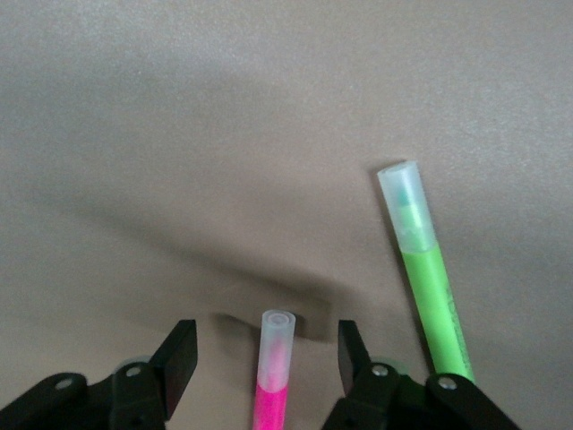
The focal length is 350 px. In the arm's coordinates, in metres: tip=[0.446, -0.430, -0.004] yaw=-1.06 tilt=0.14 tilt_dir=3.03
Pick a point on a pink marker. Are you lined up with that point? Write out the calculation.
Pink marker: at (273, 376)
Going straight down, the gripper lands at: (267, 350)
Offset right in the picture ~ 0.003 m
Offset up in the picture ~ -0.012 m
Picture right, in the arm's axes = (cos(yaw), sin(yaw)) = (cos(-1.06), sin(-1.06)) = (0.489, -0.872)
Picture up, in the arm's axes = (-sin(yaw), cos(yaw)) = (0.872, 0.489)
Move = offset right * picture right + offset up * picture up = 0.003 * (0.489, -0.872) + (-0.012) * (0.872, 0.489) = (-0.009, -0.008) m
Goal = tip + move = (0.446, -0.430) + (-0.009, -0.008) = (0.437, -0.438) m
Length of the move = sqrt((-0.009)**2 + (-0.008)**2) = 0.012 m
Lined up (within 0.02 m)? 0.012 < 0.02, so yes
